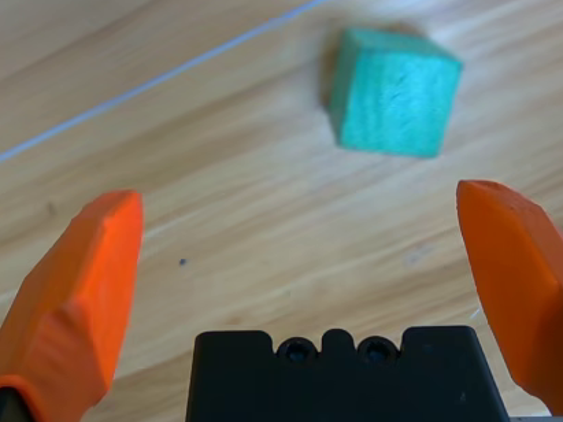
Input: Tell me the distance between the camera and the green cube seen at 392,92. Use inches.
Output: I'd say 7.9 inches.
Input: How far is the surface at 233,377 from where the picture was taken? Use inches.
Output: Its depth is about 2.9 inches.
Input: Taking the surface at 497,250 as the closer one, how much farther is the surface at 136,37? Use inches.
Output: Depth difference is 4.3 inches.
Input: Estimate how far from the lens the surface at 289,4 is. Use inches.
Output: About 8.7 inches.
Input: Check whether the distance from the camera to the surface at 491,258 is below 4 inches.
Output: Nope.
